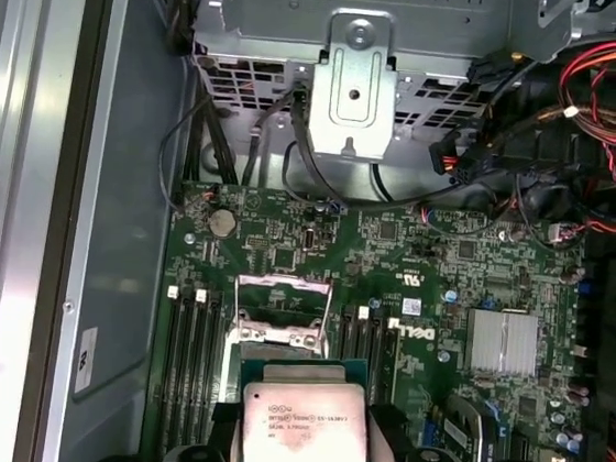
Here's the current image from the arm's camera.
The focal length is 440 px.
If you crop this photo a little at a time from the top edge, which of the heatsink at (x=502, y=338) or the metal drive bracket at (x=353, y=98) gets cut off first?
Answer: the metal drive bracket
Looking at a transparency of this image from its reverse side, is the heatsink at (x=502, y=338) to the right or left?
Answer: left
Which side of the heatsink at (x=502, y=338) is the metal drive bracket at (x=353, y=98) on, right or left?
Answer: left
